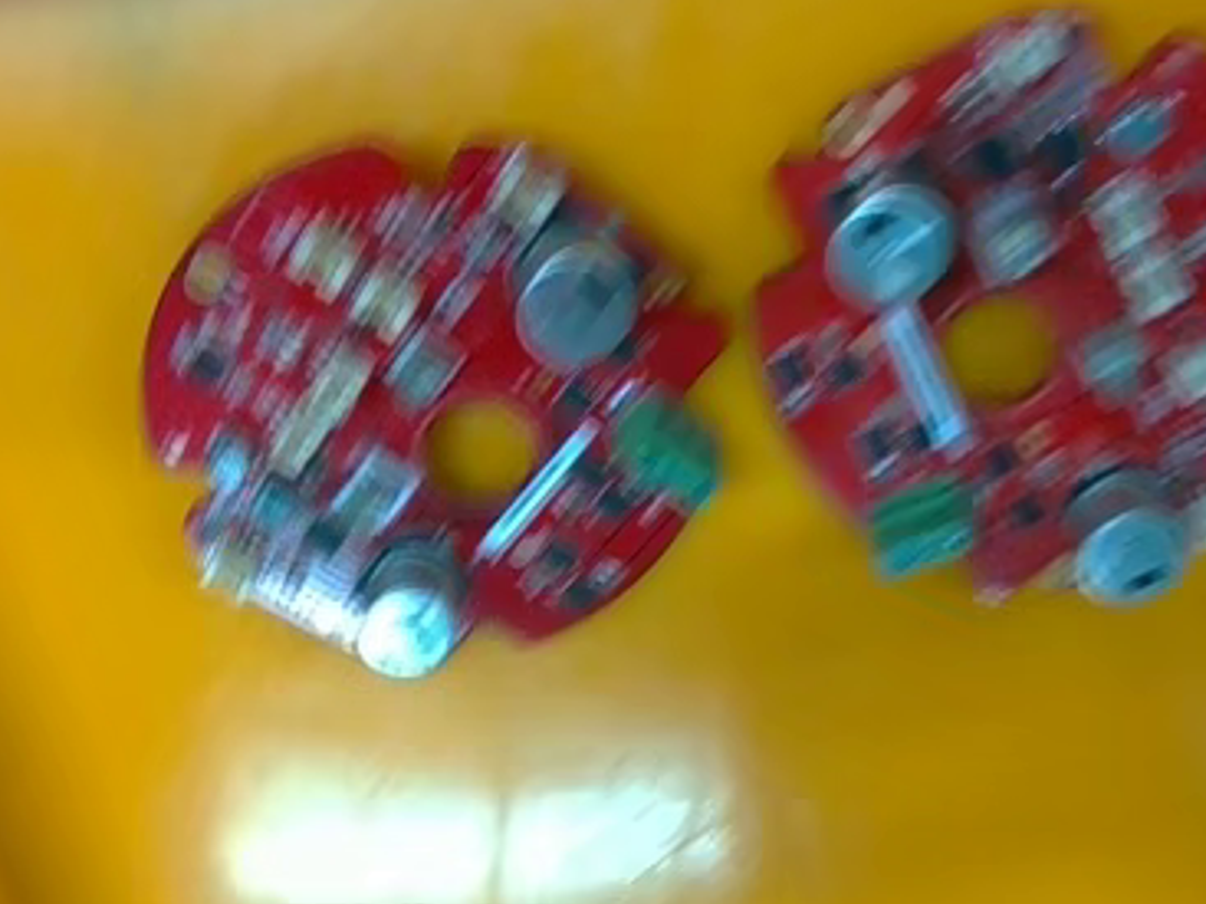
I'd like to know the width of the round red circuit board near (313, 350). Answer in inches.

approximately 3.5 inches

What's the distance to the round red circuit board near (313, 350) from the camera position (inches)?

approximately 7.9 inches

